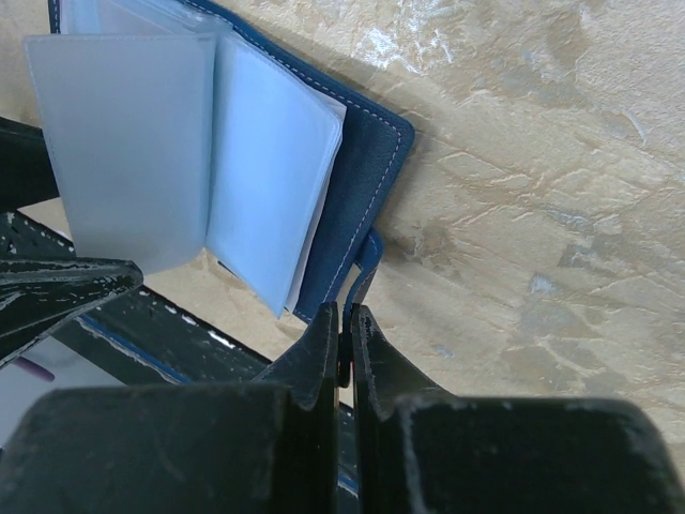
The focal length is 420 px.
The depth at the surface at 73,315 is 154 millimetres.
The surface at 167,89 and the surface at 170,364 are 202 millimetres apart.
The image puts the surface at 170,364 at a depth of 280 millimetres.
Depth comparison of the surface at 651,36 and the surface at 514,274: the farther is the surface at 514,274.
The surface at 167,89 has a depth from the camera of 133 millimetres.
